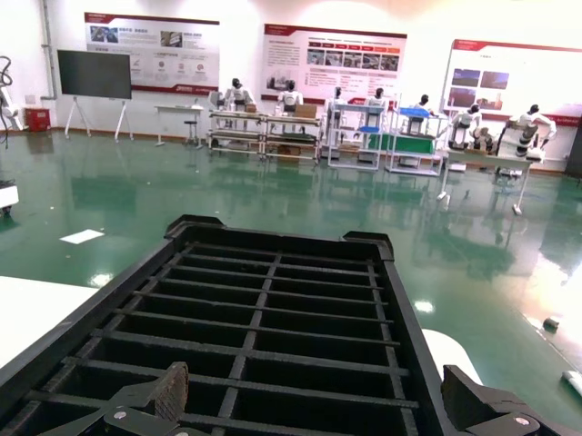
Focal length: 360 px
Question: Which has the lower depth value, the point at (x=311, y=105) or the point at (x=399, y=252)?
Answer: The point at (x=399, y=252)

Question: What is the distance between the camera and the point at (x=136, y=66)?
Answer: 6.39 m

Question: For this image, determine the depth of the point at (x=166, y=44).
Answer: 6.32 m

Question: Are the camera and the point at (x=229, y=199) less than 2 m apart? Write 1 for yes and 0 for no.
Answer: 0

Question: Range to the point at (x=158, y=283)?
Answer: 0.45 m

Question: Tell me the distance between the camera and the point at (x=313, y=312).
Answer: 0.43 m

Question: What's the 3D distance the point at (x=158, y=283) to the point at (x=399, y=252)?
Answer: 2.72 m

